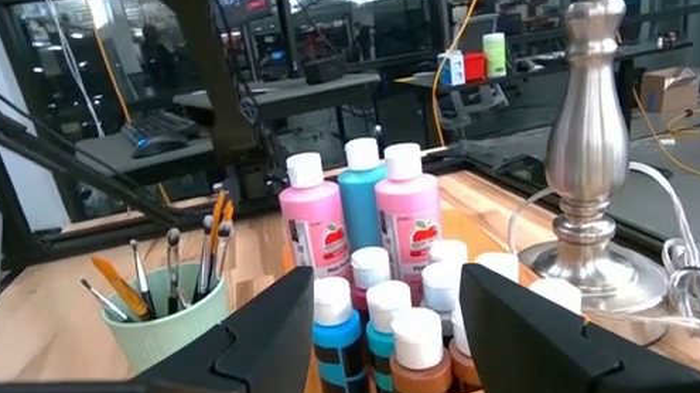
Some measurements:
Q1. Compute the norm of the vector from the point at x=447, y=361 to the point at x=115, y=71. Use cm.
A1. About 382.2 cm, straight-line.

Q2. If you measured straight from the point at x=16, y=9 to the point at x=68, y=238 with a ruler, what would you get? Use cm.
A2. I get 341.3 cm.

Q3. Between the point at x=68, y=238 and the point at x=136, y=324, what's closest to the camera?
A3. The point at x=136, y=324 is nearer.

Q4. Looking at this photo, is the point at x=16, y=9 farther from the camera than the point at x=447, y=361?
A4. yes

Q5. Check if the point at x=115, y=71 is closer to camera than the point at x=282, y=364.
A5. no

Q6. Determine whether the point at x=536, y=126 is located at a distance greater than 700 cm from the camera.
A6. no

